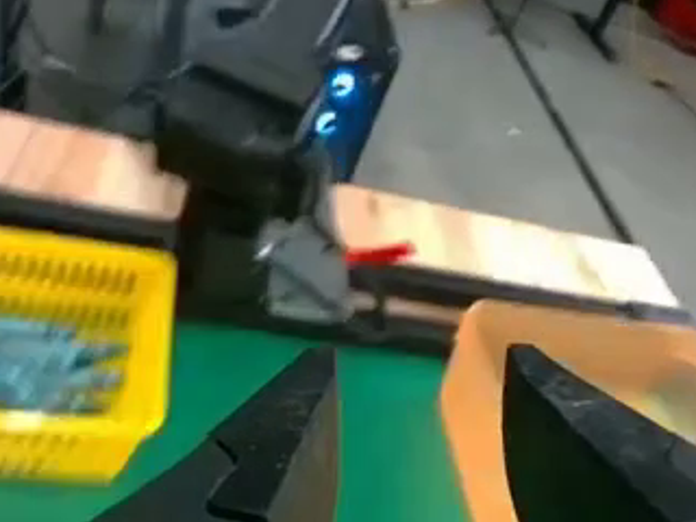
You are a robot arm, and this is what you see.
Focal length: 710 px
How far away does the yellow tray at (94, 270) sit from the point where this was shot (mm)? Roughly is fine. 363 millimetres
The yellow tray sideways from the fingers: how far (mm)? Roughly is fine. left 151 millimetres
